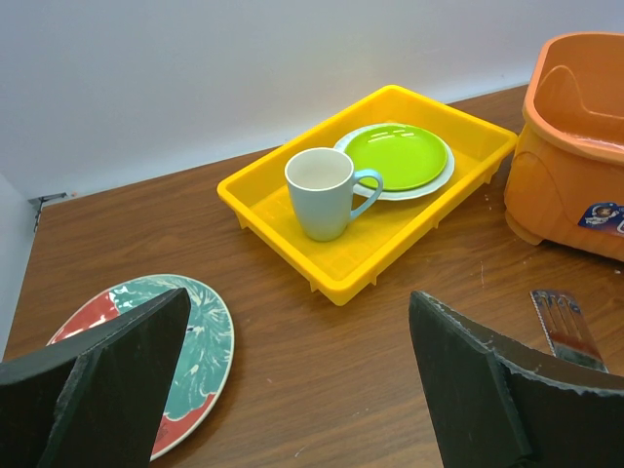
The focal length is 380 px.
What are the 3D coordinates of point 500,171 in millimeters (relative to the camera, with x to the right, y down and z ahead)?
(280, -102, 580)

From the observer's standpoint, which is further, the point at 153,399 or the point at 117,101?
the point at 117,101

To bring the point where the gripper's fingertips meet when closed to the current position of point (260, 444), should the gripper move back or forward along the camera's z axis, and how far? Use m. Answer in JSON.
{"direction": "forward", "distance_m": 0.213}

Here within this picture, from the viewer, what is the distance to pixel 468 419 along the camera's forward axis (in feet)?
0.299

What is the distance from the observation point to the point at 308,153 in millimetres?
477

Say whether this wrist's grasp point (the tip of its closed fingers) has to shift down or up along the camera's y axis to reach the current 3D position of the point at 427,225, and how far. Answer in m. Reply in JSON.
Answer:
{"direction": "up", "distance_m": 0.039}

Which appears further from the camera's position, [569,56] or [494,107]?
[494,107]

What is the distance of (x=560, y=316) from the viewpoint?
0.420 m

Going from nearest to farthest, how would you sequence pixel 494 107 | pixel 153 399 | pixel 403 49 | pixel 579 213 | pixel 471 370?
pixel 471 370 < pixel 153 399 < pixel 579 213 < pixel 403 49 < pixel 494 107

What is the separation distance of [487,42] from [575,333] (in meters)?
0.548

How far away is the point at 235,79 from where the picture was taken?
23.88 inches

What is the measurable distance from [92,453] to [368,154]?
21.05 inches

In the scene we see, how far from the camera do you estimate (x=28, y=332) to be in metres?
0.460

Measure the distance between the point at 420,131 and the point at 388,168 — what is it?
0.305 ft

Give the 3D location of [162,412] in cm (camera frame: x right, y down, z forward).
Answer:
(-5.1, 5.8, 12.3)

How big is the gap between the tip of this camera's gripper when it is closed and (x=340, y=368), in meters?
0.281

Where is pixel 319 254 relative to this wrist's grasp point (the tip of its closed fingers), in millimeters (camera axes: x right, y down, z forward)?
(10, -1, 353)

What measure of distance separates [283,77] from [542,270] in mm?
481

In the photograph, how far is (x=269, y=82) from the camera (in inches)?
24.64

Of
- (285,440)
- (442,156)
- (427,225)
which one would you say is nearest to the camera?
(285,440)

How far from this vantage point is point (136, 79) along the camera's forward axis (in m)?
0.562

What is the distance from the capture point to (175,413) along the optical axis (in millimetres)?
369

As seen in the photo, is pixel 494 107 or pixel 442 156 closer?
pixel 442 156

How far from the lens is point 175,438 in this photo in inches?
13.77

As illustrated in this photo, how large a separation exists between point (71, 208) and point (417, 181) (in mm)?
542

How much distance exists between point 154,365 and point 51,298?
1.578ft

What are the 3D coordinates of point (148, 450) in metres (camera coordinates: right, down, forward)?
(-0.051, 0.065, 0.113)
